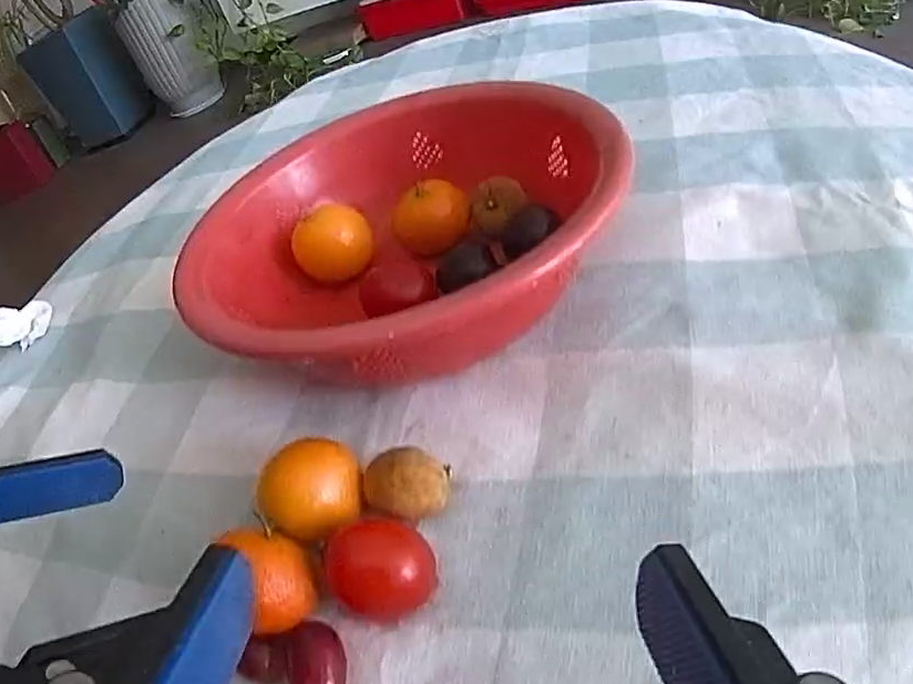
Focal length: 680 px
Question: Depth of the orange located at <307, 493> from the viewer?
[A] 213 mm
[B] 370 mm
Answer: [A] 213 mm

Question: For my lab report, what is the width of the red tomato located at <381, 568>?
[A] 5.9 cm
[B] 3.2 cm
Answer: [B] 3.2 cm

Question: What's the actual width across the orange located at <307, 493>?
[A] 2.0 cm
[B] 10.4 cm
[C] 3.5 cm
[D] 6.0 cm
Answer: [C] 3.5 cm

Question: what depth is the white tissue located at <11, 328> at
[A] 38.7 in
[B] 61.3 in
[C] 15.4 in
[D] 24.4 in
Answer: [C] 15.4 in

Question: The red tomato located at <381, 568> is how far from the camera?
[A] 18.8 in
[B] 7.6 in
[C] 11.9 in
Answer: [B] 7.6 in

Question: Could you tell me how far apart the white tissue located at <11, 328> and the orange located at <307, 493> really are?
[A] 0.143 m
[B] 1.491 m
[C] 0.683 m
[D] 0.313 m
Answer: [D] 0.313 m

